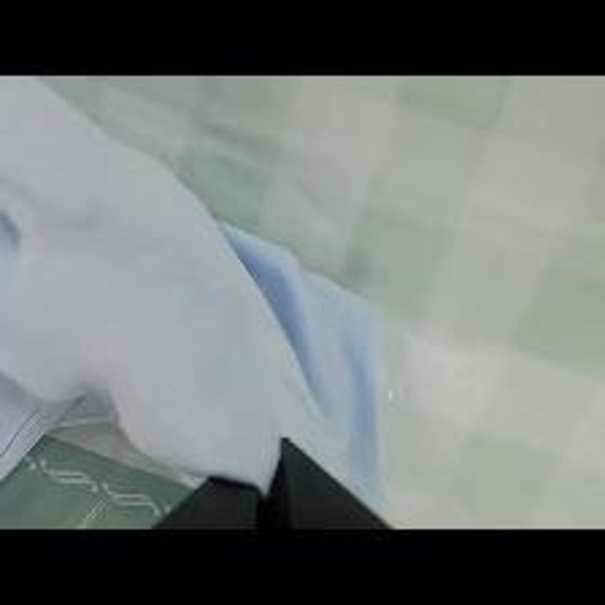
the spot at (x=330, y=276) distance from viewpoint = 283 millimeters.
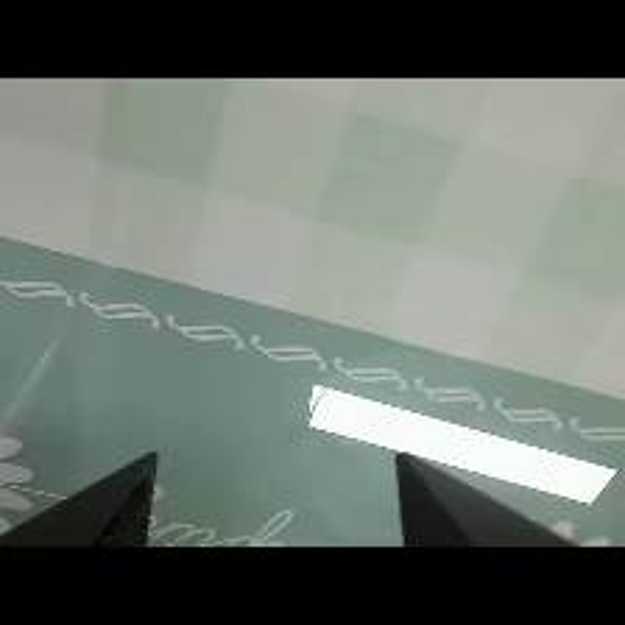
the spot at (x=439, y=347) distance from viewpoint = 274 millimeters.
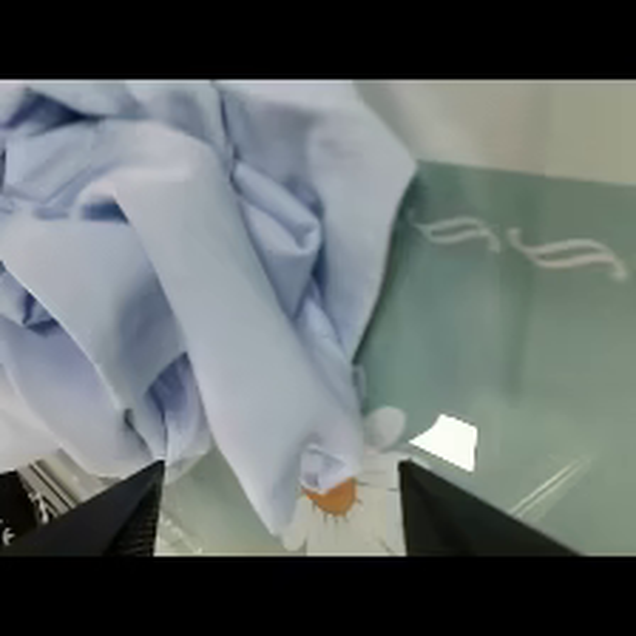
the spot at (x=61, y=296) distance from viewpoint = 185 millimeters.
